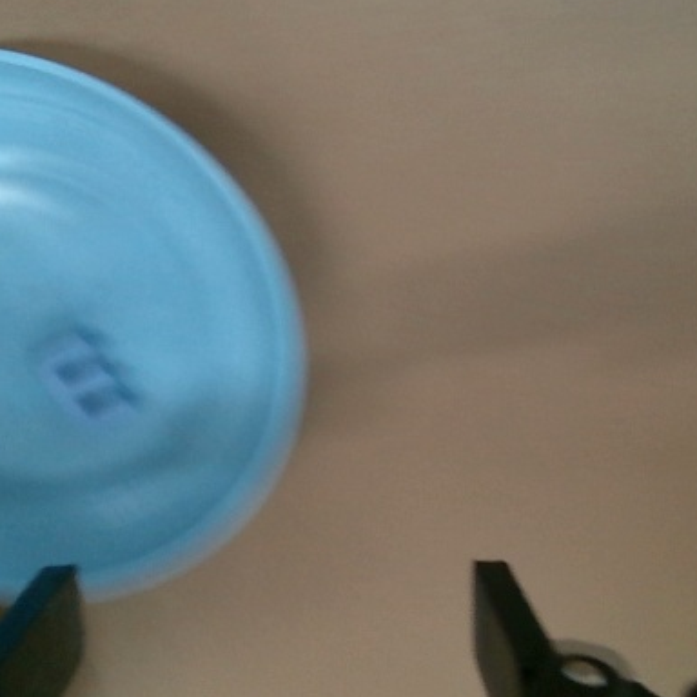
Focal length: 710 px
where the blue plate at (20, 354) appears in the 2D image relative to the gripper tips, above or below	Above.
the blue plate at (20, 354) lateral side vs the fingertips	Left.
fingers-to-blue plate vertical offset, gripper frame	4 cm up.
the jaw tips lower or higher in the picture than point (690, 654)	Higher.
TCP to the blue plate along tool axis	10 cm.
